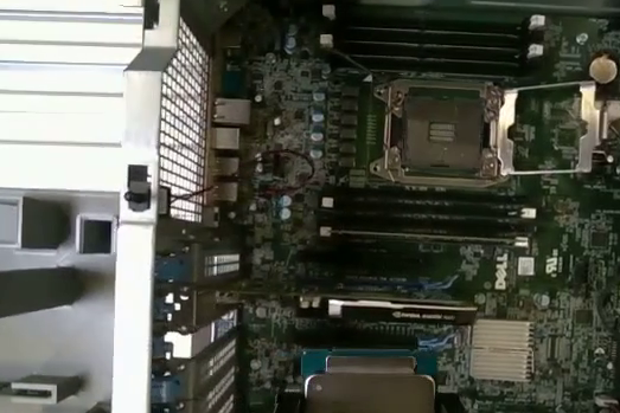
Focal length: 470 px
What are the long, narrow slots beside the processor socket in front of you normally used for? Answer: They hold memory modules for the computer.
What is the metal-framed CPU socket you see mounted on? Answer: A green circuit board
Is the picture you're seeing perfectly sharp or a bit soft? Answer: A bit soft
teleop here, will the finned heatsink @ 500,350 fit between the pads at 0.06 meters open? Answer yes or no. Answer: Yes
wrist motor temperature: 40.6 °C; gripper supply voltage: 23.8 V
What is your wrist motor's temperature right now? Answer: 40.6 °C
Range to the finned heatsink @ 500,350? Measure in m. Number only. Answer: 0.346
